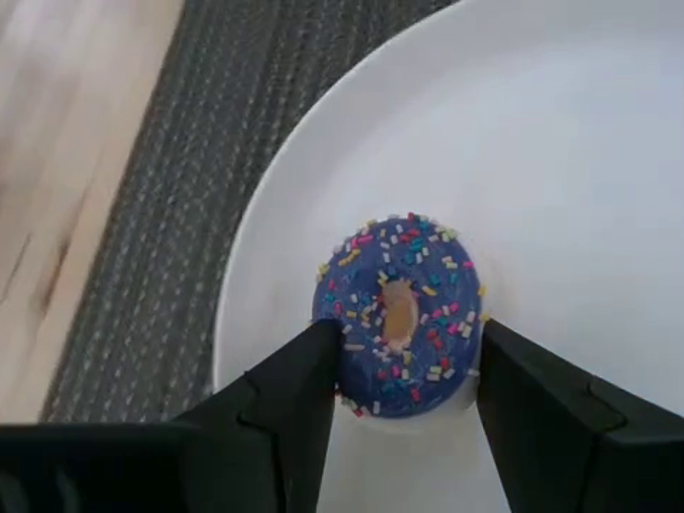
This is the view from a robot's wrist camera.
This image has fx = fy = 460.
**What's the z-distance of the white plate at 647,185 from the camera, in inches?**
The depth is 4.7 in.

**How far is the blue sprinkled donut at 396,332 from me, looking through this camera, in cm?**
Depth: 10.0 cm.

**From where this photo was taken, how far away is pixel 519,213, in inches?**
It's 5.0 in away.

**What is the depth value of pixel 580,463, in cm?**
I'd say 5.8 cm.

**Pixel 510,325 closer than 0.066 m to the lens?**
No

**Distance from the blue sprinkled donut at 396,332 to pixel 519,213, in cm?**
5.4 cm

